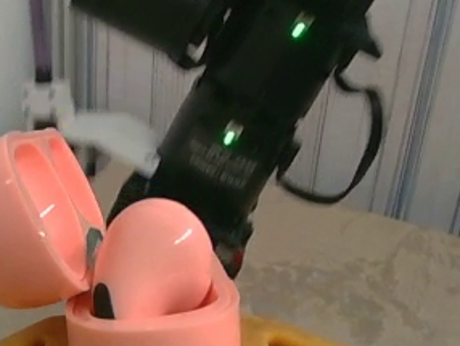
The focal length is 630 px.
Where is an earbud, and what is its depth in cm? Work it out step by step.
Location: (153, 259)
Endpoints: (95, 259), (211, 259)
Size in pixels = 211 - 95 = 116 px
True size ≈ 1.4 cm
Depth = focal length * true size / size in pixels = 630 * 1.4 / 116 = 7.6 cm
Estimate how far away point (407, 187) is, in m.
0.75
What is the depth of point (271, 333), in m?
0.08
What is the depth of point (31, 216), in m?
0.07
